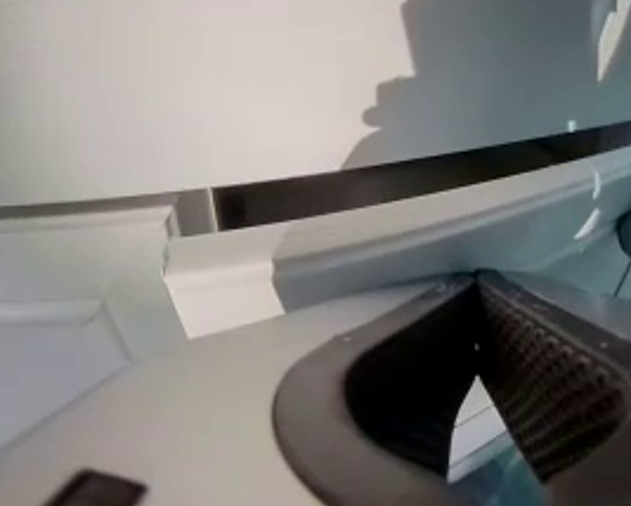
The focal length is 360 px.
<question>Give me the depth of the spot at pixel x=157, y=211. (in cm) Reply in plain English.</question>
<answer>13.8 cm, roughly.</answer>
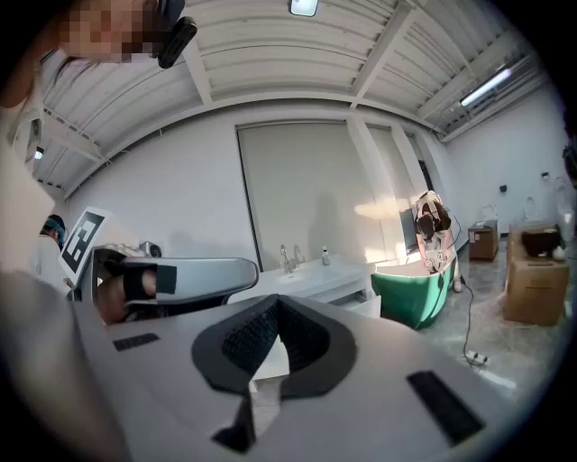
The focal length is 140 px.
<question>Give me the depth of the spot at pixel x=342, y=286. (in cm) Reply in plain English.</question>
<answer>72.4 cm, roughly.</answer>
